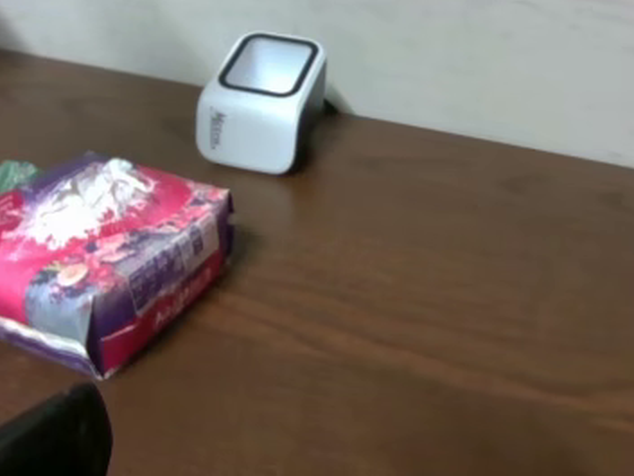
Prompt: Give me the range from the camera to the point at (351,408). Measure in m.
Response: 0.304m

Prompt: What is the distance between the point at (351,408) and the point at (308,243), measured point to point in m?
Response: 0.147m

Prompt: At what distance from the camera does the point at (394,383) appear in m?
Response: 0.318m

Prompt: From the camera's point of view, is the point at (507,388) or the point at (246,119) farther away?
Response: The point at (246,119)

Prompt: Is it the case that the point at (76,132) lies farther from the camera than the point at (308,243)? Reply YES or NO.
Response: YES

